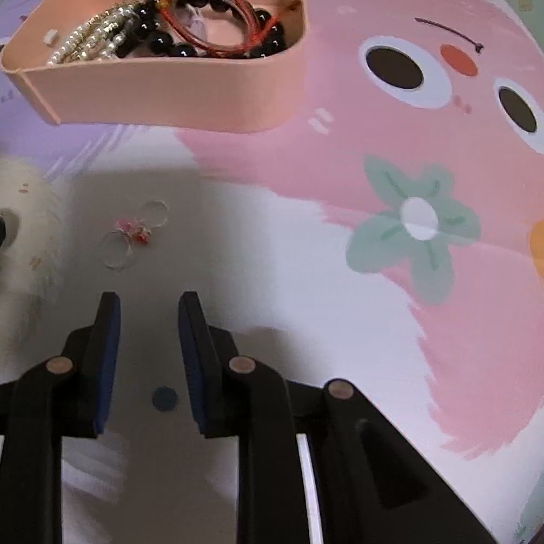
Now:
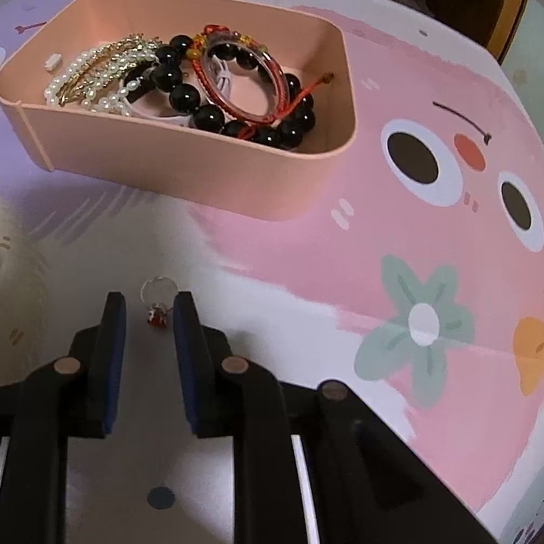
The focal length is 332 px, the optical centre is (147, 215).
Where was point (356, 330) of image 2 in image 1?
[344, 223]
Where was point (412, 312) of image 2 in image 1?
[404, 206]
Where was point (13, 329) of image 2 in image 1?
[33, 256]
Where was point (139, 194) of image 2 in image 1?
[133, 129]
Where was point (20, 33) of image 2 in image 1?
[23, 21]
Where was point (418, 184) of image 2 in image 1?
[400, 90]
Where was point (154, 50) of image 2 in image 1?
[132, 9]
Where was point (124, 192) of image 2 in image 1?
[120, 129]
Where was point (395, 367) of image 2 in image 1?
[392, 261]
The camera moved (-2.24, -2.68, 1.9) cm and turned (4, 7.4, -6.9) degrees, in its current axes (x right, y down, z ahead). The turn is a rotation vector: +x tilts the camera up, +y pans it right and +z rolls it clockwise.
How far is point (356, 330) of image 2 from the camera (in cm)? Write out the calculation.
Match in image 1: (344, 223)
Lens distortion: too large to triangulate
Depth by eye ≈ 11.4 cm
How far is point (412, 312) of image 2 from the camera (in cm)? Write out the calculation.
Match in image 1: (404, 206)
Lens distortion: too large to triangulate
Depth by eye ≈ 11.2 cm
